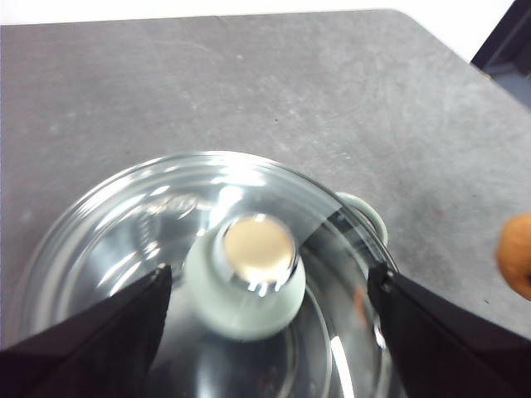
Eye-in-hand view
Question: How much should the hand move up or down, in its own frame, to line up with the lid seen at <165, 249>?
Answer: 3.1 inches down

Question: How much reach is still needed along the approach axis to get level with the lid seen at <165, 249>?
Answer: 6.6 inches

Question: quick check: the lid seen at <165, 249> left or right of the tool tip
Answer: left

